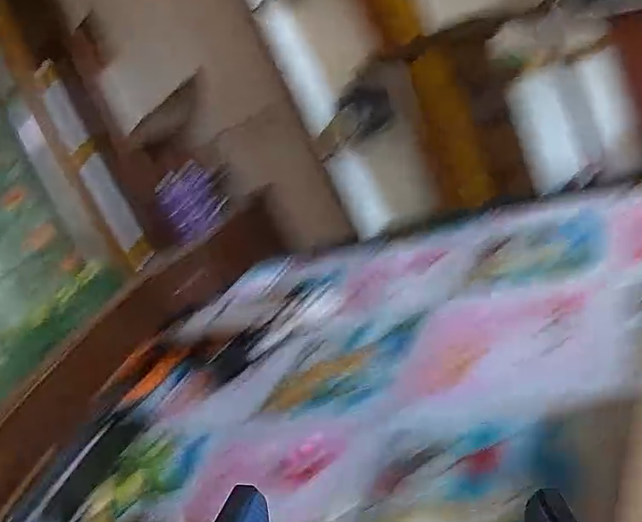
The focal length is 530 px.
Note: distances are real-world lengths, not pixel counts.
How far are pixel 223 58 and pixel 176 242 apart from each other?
26.60 inches

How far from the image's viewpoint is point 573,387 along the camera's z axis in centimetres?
27.8

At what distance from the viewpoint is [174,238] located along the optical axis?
172.9 cm

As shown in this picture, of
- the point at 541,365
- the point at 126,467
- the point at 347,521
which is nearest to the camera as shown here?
the point at 347,521

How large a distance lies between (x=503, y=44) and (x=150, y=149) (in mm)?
1185

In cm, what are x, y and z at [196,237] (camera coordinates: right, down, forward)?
(-41.1, -8.7, 169.7)

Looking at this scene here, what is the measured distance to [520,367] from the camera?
321 mm

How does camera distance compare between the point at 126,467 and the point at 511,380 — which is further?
the point at 126,467

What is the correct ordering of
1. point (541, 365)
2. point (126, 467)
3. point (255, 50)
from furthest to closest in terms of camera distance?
point (255, 50)
point (126, 467)
point (541, 365)

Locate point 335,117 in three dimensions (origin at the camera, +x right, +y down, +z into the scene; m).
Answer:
(0.036, -0.439, 1.563)

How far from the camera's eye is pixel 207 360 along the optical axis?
0.585m

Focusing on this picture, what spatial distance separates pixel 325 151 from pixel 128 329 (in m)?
0.773

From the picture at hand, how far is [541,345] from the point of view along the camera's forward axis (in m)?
0.331

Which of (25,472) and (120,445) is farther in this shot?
(25,472)

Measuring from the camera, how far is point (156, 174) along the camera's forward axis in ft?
5.672

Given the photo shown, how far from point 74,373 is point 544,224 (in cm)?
121.6

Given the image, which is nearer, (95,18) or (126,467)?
(126,467)

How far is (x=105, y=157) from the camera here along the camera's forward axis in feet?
5.597

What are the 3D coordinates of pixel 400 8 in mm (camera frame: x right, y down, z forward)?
(203, -745, 1394)

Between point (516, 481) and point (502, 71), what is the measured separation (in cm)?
97.9

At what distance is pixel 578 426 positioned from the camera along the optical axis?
249 millimetres

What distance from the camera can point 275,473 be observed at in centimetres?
34.0

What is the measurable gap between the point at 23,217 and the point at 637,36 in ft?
5.933
